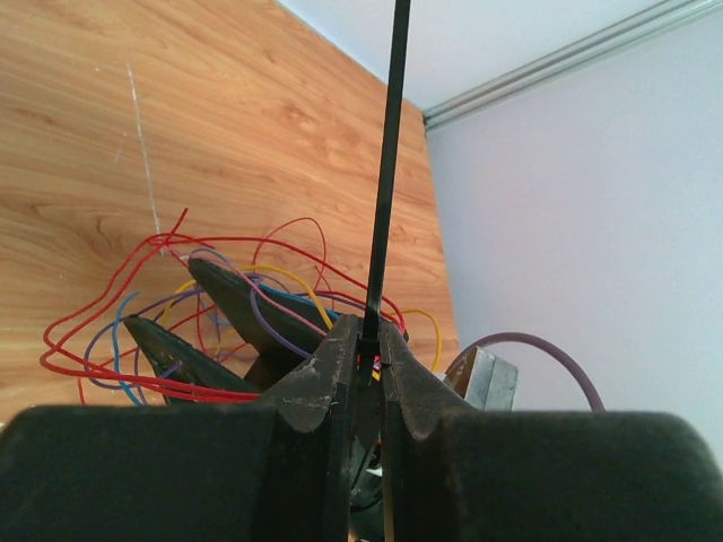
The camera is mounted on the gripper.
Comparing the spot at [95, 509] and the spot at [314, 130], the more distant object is the spot at [314, 130].
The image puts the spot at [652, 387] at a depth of six hundred sixty-eight millimetres.
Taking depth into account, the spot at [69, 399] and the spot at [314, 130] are four hundred nine millimetres apart.
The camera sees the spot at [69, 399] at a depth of two hundred eighty-eight millimetres.
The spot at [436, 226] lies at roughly eight hundred fourteen millimetres from the camera.
